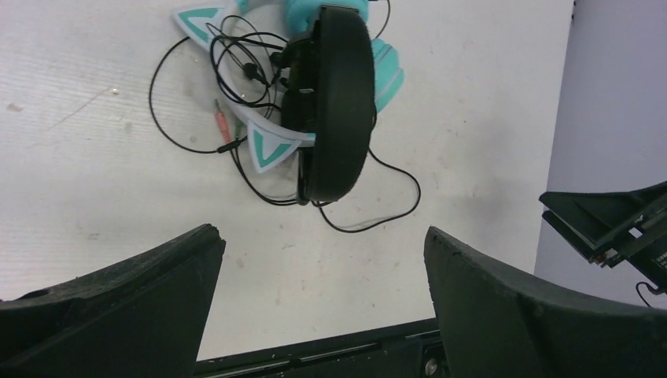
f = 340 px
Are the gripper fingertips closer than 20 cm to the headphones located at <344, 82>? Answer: Yes
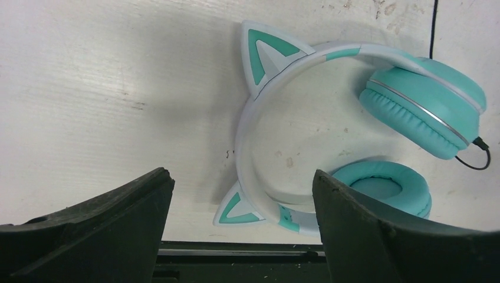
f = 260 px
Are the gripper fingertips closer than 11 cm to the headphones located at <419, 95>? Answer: No
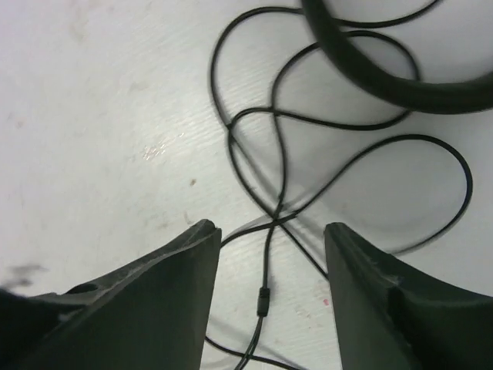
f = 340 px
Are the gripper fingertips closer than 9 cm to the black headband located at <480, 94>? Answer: No
